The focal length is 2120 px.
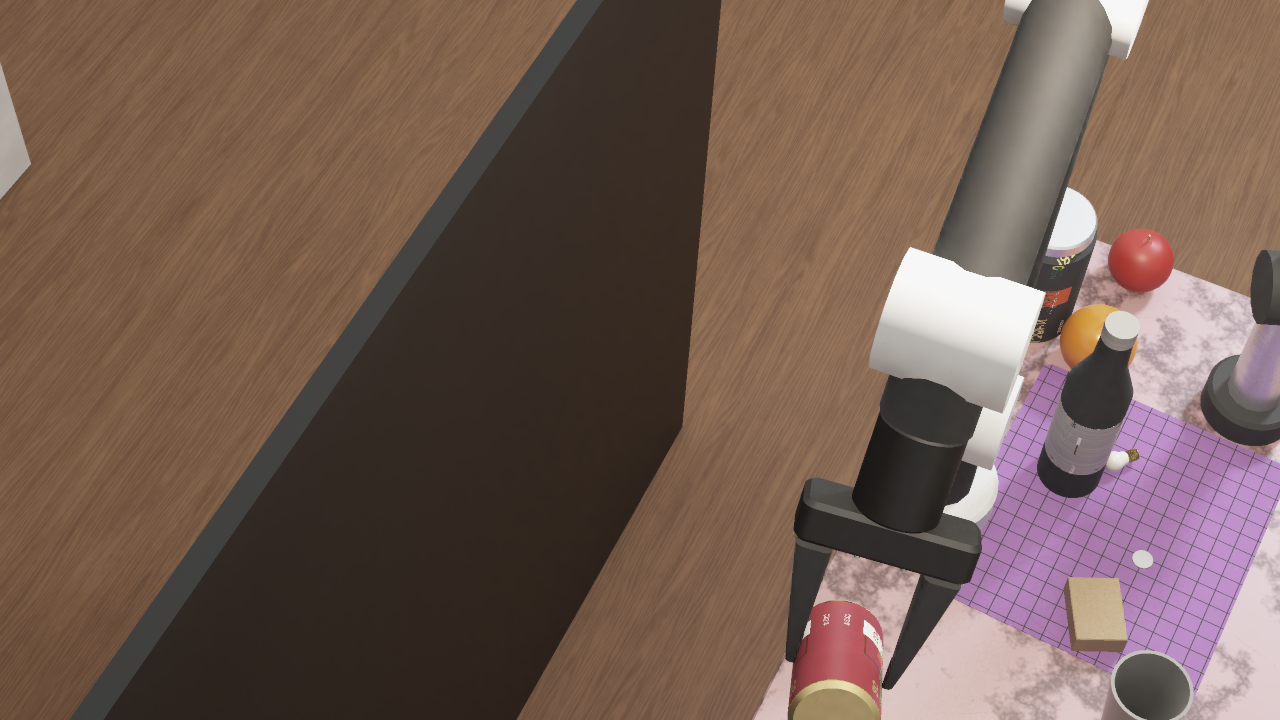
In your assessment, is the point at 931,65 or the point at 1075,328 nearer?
the point at 1075,328

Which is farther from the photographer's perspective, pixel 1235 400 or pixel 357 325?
pixel 1235 400

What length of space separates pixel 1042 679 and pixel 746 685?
0.755m

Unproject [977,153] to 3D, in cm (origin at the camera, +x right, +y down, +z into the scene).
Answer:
(23.5, -14.4, 147.4)

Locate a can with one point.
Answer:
(838, 665)

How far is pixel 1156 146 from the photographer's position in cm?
311.5

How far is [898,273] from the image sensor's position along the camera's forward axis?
1407mm

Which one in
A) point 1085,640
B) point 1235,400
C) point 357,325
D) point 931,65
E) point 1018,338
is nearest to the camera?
point 1018,338

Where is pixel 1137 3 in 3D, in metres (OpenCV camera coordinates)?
(0.354, -0.254, 1.509)

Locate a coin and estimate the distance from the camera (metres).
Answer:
(1142, 559), 1.941 metres

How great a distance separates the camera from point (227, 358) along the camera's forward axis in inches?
111.65

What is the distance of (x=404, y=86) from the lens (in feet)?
10.277

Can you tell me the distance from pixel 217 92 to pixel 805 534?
1.860m

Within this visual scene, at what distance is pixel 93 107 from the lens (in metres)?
3.087

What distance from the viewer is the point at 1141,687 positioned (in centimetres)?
181.1

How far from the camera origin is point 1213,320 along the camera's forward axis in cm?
210.7

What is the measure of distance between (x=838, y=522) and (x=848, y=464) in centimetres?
130.2

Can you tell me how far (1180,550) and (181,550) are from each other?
1289mm

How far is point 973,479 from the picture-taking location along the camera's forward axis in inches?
76.11
